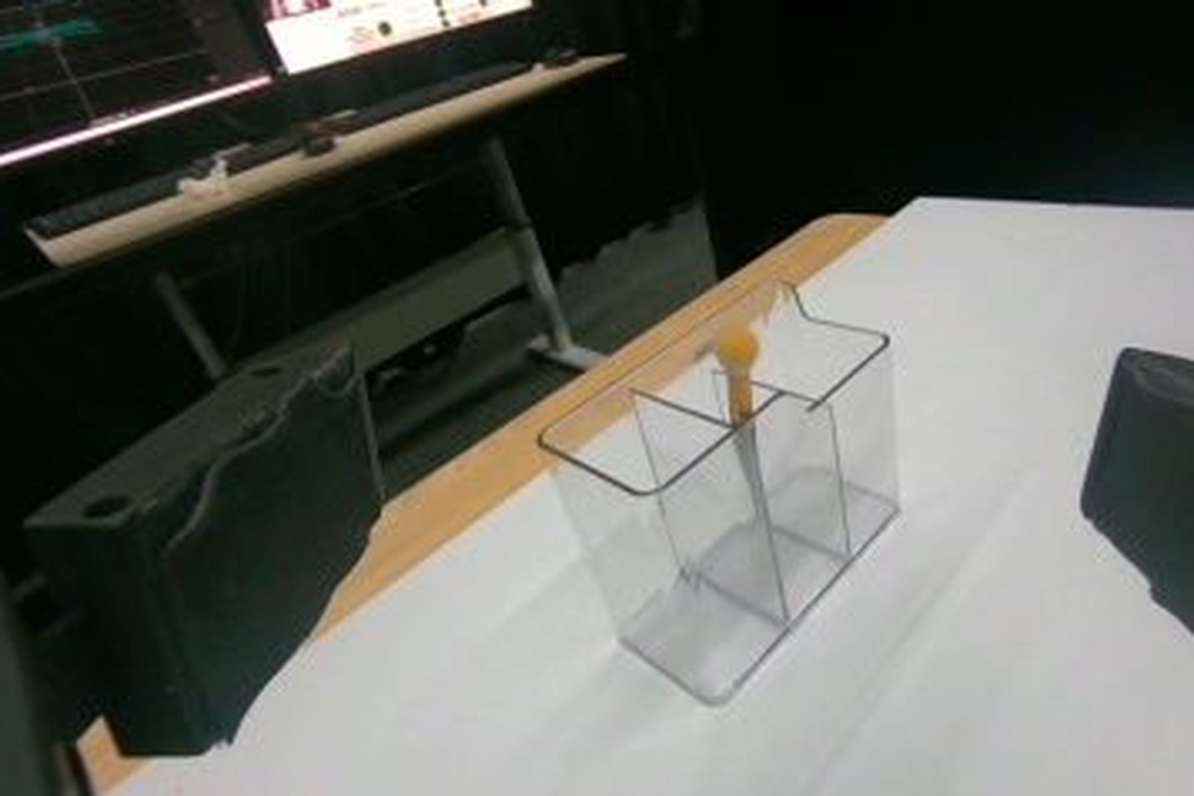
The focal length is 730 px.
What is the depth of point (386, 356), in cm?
172.3
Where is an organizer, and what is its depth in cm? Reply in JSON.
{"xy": [724, 513], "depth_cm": 23.1}
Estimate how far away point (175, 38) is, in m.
1.272
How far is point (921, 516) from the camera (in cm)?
31.7
